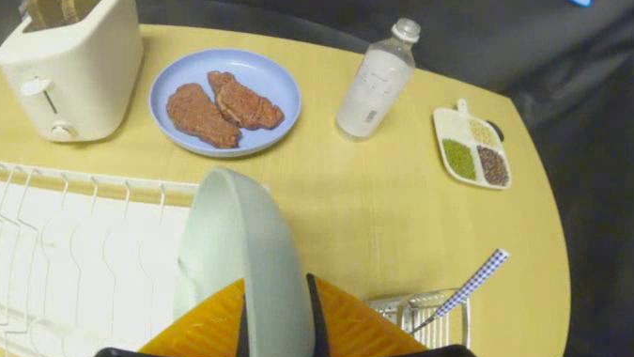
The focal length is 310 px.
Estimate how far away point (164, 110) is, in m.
0.402
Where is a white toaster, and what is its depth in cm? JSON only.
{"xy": [68, 64], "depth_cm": 24.4}
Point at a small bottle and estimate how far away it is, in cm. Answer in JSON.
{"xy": [385, 71], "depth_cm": 33.8}
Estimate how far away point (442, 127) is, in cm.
47.5
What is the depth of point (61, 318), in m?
0.207
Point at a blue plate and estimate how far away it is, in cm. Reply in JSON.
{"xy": [260, 73], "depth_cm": 47.5}
